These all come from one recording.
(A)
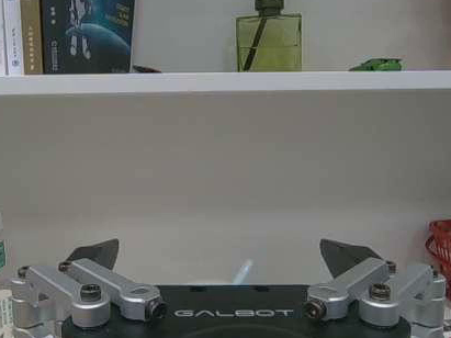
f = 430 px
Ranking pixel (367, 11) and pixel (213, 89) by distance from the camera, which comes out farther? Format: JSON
{"result": "pixel (367, 11)"}
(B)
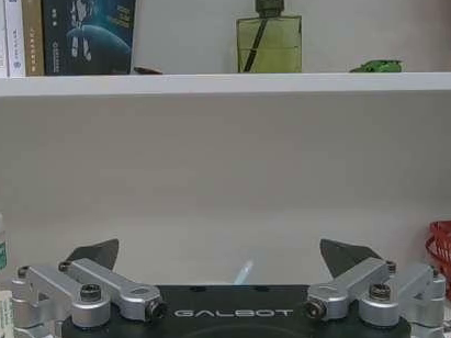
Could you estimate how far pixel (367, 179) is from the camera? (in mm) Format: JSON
{"result_mm": 718}
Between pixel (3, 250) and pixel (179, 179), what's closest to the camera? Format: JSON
{"result": "pixel (3, 250)"}
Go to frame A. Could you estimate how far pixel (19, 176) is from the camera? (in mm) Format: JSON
{"result_mm": 630}
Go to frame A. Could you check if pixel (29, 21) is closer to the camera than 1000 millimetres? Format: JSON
{"result": true}
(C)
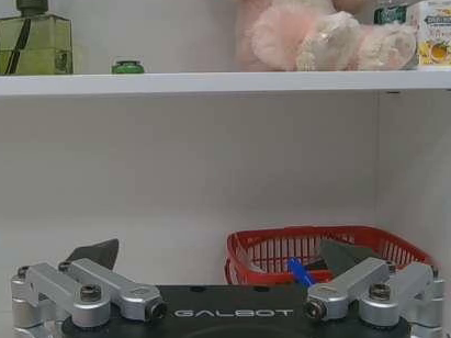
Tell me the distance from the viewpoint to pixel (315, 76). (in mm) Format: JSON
{"result_mm": 429}
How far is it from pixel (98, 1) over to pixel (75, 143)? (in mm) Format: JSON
{"result_mm": 211}
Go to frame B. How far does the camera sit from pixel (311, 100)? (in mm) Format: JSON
{"result_mm": 468}
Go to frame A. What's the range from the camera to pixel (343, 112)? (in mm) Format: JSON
{"result_mm": 693}
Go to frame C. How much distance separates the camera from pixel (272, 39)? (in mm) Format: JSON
{"result_mm": 466}
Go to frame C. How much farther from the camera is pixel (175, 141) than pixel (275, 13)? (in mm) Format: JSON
{"result_mm": 194}
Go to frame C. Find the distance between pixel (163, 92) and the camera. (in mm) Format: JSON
{"result_mm": 414}
